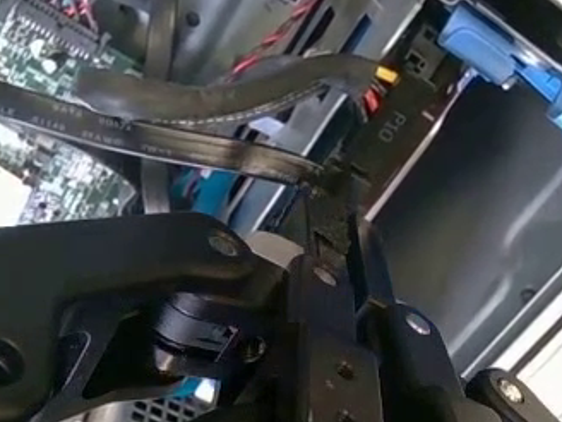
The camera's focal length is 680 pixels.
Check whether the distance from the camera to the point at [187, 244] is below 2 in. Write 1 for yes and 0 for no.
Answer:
0
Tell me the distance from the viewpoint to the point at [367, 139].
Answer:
6.0 in
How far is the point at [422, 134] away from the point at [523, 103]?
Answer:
3.3 in
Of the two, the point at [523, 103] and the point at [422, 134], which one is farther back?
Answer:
the point at [523, 103]
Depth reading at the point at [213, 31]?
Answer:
11.3 in
